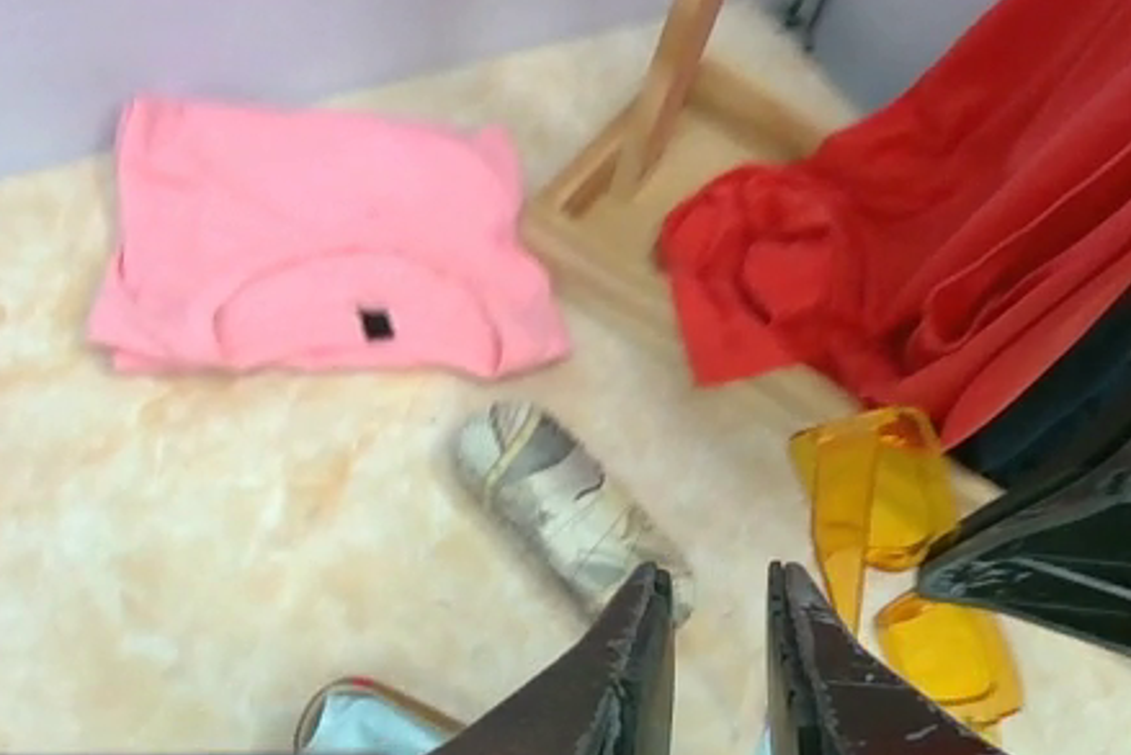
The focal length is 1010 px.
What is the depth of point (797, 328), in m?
0.625
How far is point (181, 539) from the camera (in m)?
0.490
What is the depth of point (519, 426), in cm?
54.6
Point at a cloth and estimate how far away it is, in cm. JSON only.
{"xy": [287, 238], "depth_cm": 57.4}
